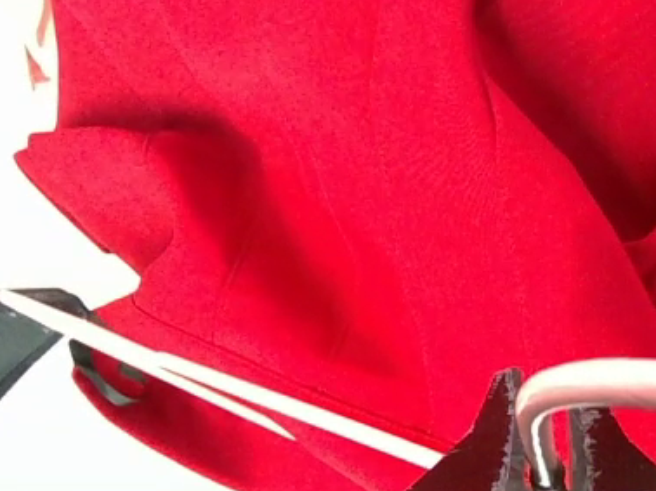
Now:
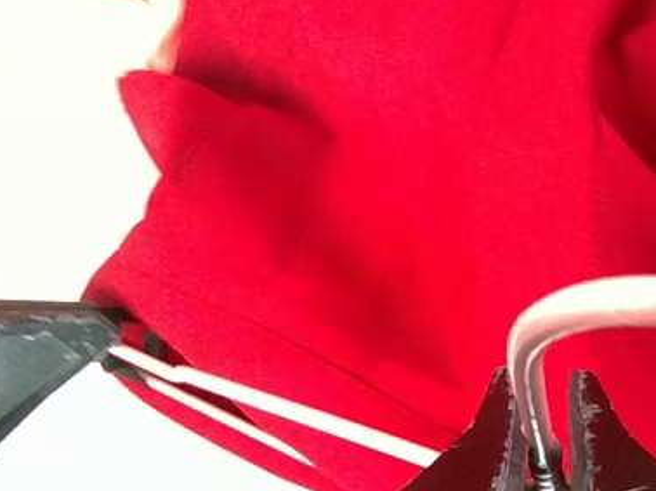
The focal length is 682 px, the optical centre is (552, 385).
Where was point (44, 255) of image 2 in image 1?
out of view
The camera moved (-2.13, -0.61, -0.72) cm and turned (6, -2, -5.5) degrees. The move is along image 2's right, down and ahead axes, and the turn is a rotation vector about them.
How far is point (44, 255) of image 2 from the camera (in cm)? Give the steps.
Match in image 1: out of view, so can't triangulate
Estimated depth ≈ 37.5 cm
